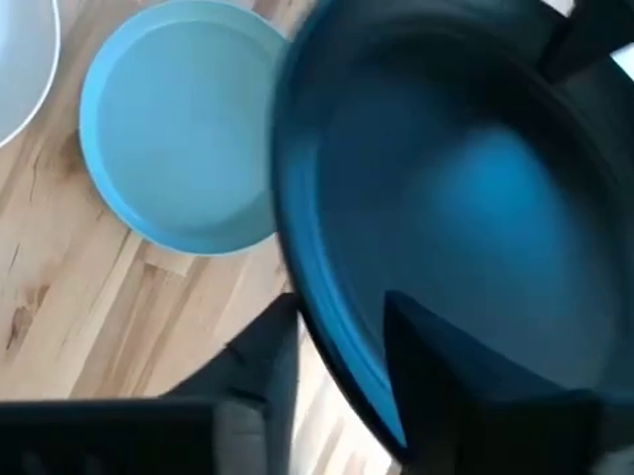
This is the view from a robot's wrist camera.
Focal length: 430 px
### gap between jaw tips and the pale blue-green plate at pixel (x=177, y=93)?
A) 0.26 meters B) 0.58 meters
A)

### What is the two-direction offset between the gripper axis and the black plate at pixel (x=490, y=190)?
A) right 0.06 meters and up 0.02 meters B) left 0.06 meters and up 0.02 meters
A)

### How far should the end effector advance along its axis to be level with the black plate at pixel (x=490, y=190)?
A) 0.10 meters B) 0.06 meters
B)

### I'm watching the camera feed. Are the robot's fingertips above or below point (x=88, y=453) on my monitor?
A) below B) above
B)

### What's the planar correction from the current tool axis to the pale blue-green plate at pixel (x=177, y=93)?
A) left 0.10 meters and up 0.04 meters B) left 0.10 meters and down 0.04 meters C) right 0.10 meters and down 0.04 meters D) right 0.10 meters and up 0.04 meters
A)

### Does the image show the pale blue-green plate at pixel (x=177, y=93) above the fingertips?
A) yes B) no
A)

